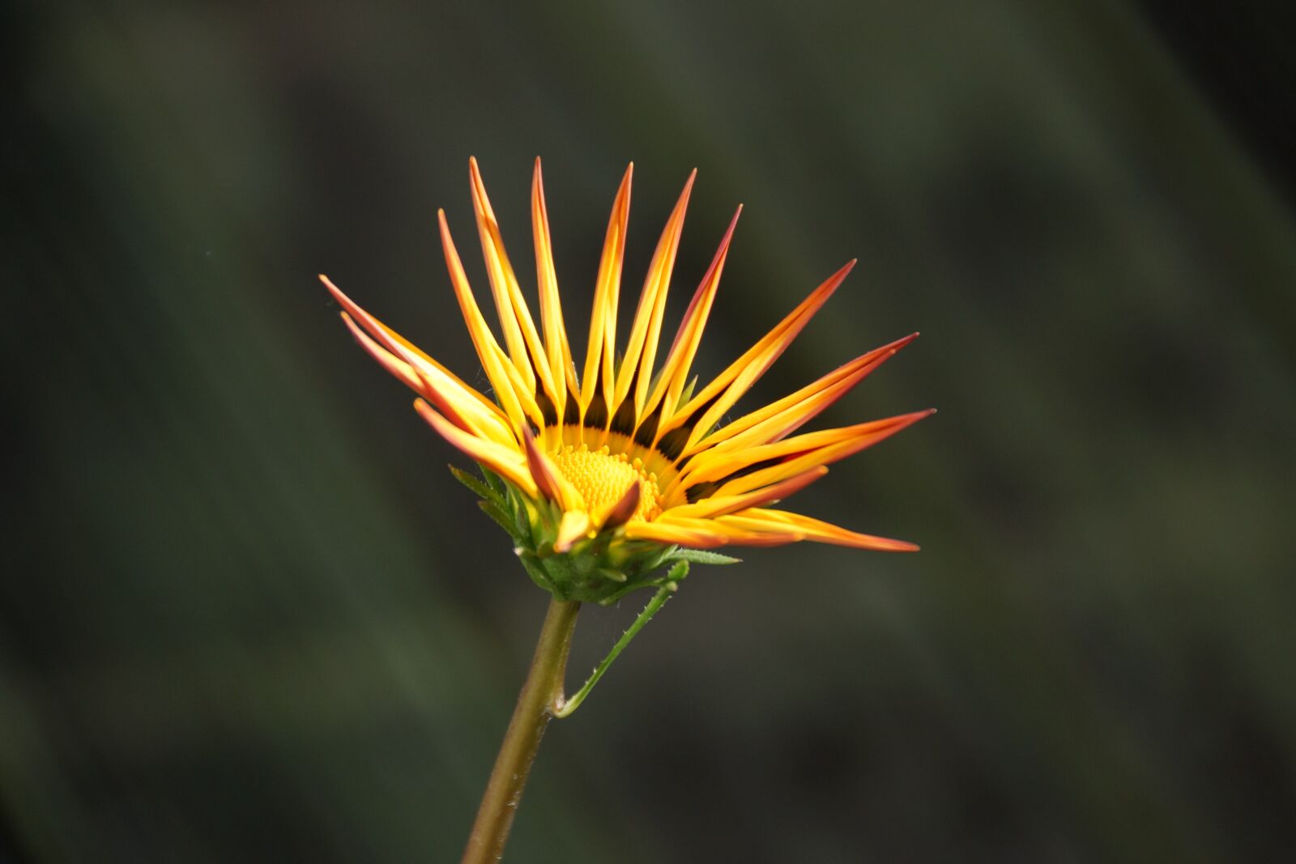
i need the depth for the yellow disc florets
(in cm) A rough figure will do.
around 20 centimeters
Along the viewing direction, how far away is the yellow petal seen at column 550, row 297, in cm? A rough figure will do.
around 19 centimeters
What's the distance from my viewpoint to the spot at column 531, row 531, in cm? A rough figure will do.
around 19 centimeters
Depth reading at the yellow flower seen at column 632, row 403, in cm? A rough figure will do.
around 20 centimeters
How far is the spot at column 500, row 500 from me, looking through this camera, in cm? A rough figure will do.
around 19 centimeters
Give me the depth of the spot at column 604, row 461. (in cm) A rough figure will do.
around 20 centimeters
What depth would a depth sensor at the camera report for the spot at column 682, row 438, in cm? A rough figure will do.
around 20 centimeters
